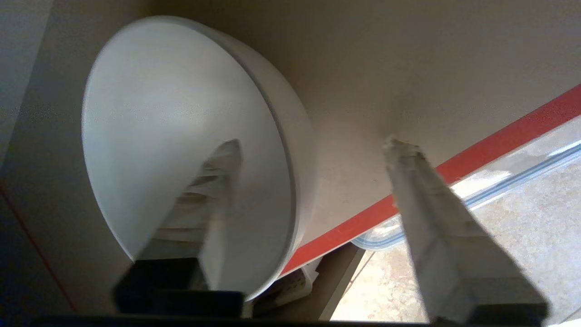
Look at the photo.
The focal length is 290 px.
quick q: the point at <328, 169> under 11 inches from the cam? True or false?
true
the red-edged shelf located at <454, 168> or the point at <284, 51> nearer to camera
the red-edged shelf located at <454, 168>
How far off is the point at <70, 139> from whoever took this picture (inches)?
10.5 inches
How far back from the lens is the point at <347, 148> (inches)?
6.0 inches
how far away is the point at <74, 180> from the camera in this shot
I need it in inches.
11.0 inches
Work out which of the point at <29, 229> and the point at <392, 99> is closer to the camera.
the point at <392, 99>
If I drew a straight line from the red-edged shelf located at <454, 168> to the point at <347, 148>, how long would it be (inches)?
2.0 inches
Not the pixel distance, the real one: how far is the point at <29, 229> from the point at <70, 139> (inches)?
6.5 inches
